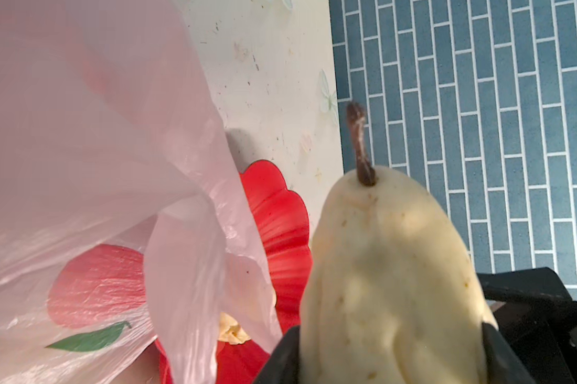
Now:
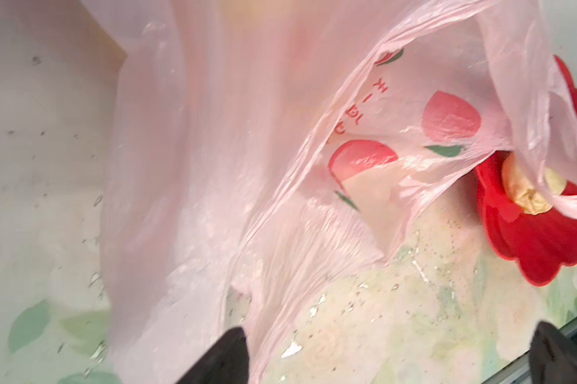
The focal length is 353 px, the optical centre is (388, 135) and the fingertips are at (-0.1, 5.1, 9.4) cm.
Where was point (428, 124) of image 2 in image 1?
[62, 305]
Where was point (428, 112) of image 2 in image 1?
[63, 284]
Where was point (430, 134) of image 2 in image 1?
[65, 320]
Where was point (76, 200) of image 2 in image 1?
out of view
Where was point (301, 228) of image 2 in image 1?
out of view
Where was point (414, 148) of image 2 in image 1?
[25, 356]
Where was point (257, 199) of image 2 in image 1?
out of view
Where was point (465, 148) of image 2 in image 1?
[129, 325]
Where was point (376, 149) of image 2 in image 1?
out of view
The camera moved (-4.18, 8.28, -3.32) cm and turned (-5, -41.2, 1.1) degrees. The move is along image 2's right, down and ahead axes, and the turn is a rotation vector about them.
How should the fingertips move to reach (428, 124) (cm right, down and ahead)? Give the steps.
Same point in image 1: (62, 305)
Lens distortion: small, but non-square pixels can throw off triangulation
Depth ≈ 33.0 cm
Right of the camera = (x - centre x) · depth / focal length = (428 - 388) · 33.0 / 353 = 3.7 cm
Down from the camera = (y - centre y) · depth / focal length = (124 - 135) · 33.0 / 353 = -1.0 cm
From the fingertips = (right, down, depth) - fingertips = (3.7, -1.0, 33.0) - (-0.1, 5.1, 9.4) = (3.8, -6.1, 23.6) cm
Is that point where the fingertips would close? no
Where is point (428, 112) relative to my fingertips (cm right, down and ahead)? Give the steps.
Same point in image 1: (63, 284)
Lens distortion: small, but non-square pixels can throw off triangulation
Depth ≈ 33.3 cm
Right of the camera ≈ 3.8 cm
Down from the camera ≈ -2.0 cm
From the fingertips = (right, down, depth) - fingertips = (3.8, -2.0, 33.3) - (-0.1, 5.1, 9.4) = (3.9, -7.1, 23.9) cm
Is that point where the fingertips would close? no
